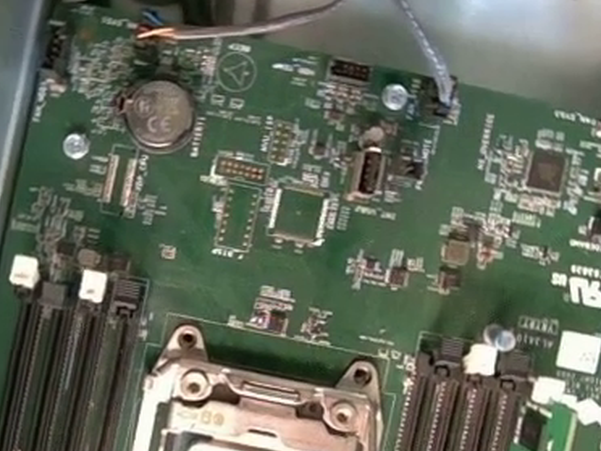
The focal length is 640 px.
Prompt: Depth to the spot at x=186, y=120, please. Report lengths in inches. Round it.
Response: 8

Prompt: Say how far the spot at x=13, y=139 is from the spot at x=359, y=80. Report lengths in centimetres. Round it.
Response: 11

